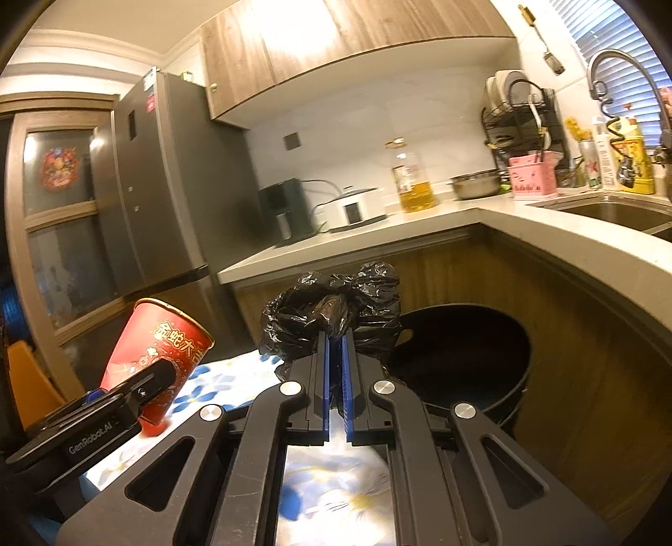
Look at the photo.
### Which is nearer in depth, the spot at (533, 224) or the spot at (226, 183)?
spot at (533, 224)

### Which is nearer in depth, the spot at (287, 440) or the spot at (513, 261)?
spot at (287, 440)

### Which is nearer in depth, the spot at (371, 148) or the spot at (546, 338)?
spot at (546, 338)

